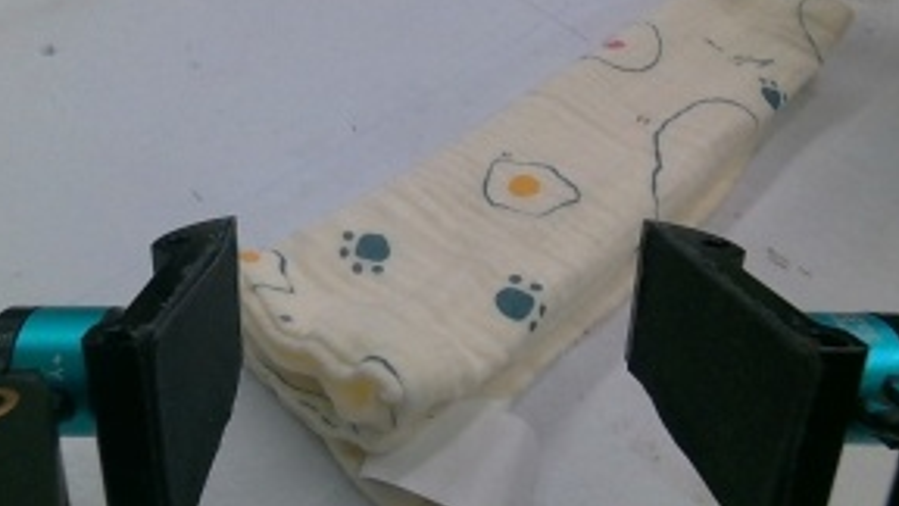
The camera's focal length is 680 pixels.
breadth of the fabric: 0.07 m.
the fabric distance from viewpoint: 0.18 m.
